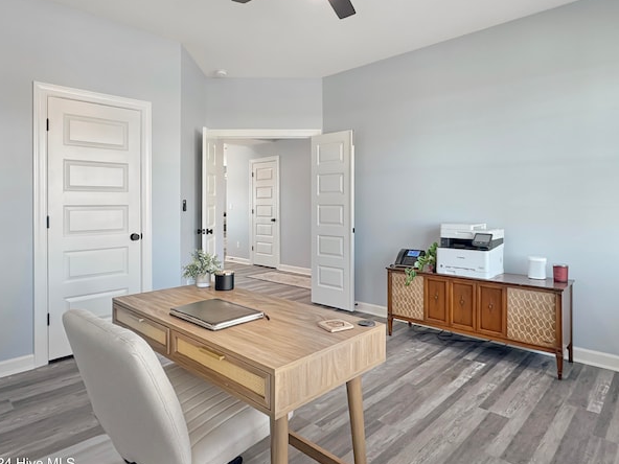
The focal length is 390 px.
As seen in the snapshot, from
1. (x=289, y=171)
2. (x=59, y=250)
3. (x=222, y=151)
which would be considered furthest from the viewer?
(x=289, y=171)

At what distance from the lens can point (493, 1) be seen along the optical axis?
310 centimetres

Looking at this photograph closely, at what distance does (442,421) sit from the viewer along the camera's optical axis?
228 centimetres

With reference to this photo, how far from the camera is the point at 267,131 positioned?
481 cm

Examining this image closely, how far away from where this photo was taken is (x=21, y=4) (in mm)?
2868

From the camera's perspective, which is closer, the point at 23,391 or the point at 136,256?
the point at 23,391

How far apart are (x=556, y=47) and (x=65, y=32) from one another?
3.94 m

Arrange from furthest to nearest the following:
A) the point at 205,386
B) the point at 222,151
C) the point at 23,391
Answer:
the point at 222,151 > the point at 23,391 > the point at 205,386

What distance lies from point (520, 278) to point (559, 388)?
2.80 feet

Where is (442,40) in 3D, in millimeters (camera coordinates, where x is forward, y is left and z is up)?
(3828, -1287, 1854)

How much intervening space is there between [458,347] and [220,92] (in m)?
3.89

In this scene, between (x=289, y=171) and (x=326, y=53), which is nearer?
(x=326, y=53)

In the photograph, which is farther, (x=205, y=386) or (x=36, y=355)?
(x=36, y=355)

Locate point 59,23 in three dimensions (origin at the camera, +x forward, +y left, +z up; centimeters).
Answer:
(306, 196, 163)

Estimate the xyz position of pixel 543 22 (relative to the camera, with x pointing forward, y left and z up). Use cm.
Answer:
(328, -192, 173)

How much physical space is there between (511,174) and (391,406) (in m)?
2.27

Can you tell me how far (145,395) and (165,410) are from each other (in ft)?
0.24

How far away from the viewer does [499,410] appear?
2.42m

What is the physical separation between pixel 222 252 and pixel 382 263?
3.08 metres

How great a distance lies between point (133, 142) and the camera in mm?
3493

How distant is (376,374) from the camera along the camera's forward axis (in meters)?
2.91

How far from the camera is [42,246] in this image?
2.99 meters

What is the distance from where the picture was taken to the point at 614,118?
9.78 feet
